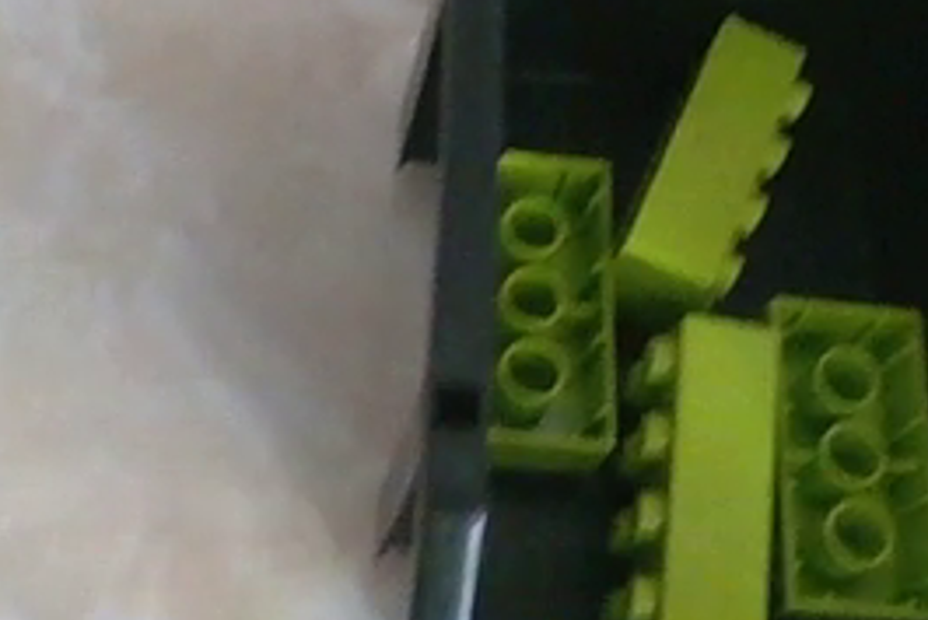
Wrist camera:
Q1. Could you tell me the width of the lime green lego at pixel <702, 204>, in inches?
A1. 1.0 in.

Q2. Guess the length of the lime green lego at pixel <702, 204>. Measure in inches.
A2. 2.8 in.

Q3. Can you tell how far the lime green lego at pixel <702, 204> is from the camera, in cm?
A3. 28.3 cm.

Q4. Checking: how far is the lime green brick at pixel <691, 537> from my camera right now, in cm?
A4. 25.3 cm.

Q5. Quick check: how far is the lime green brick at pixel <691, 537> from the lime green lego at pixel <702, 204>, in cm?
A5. 7.0 cm.

